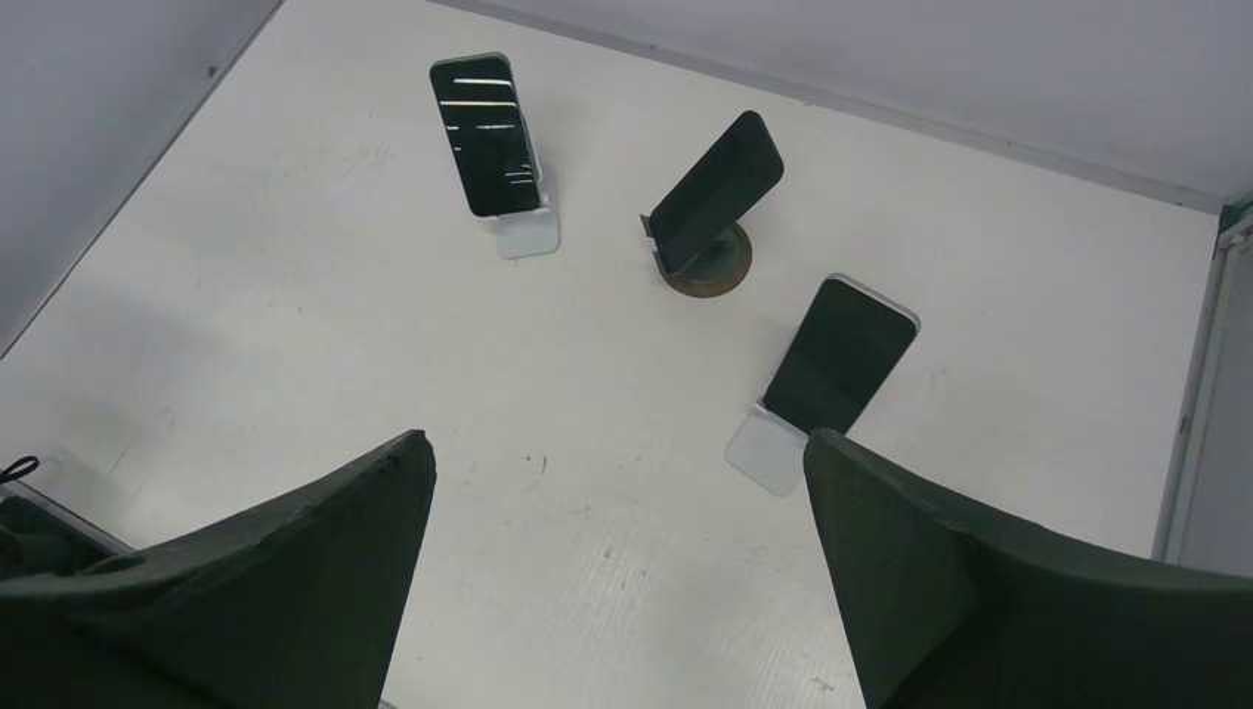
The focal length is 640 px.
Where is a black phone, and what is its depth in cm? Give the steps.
Pixel: (854, 336)
Edges: (794, 338), (879, 385)
Apparent size = √((879 − 794)² + (385 − 338)²) = 97 px
Physical size ≈ 6.8 cm
Depth = focal length × physical size ÷ apparent size = 640 × 6.8 ÷ 97 = 44.9 cm
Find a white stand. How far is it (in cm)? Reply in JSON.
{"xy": [528, 229], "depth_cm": 66.1}
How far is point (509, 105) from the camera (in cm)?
55.7
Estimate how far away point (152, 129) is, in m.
0.829
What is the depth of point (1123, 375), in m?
0.552
